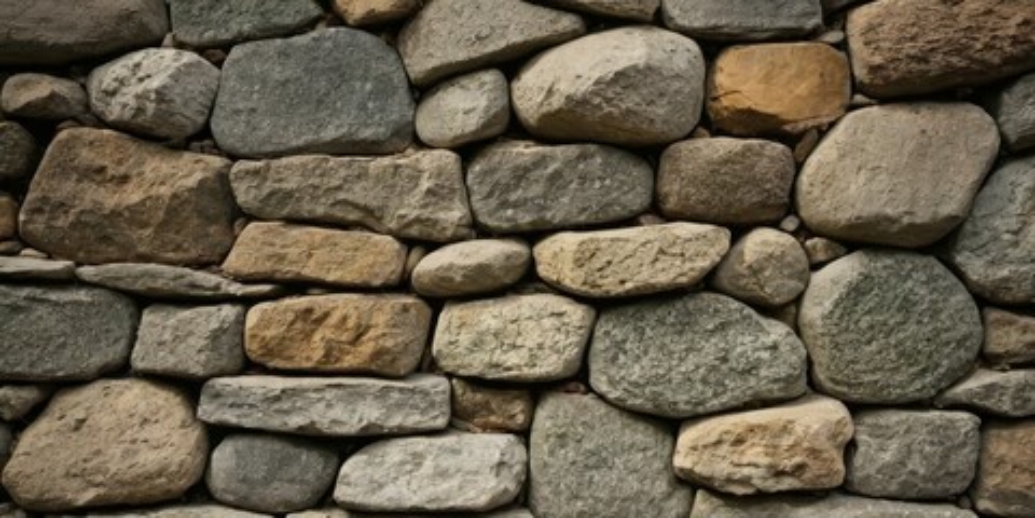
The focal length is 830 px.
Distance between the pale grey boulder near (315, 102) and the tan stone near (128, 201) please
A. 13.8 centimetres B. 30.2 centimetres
B.

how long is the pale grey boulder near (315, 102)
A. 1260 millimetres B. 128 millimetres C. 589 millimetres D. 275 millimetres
D.

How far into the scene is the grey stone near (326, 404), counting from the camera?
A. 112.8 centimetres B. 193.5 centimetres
A.

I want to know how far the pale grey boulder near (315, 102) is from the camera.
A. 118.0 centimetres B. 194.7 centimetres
A.

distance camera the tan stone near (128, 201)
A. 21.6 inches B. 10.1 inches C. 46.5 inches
C.

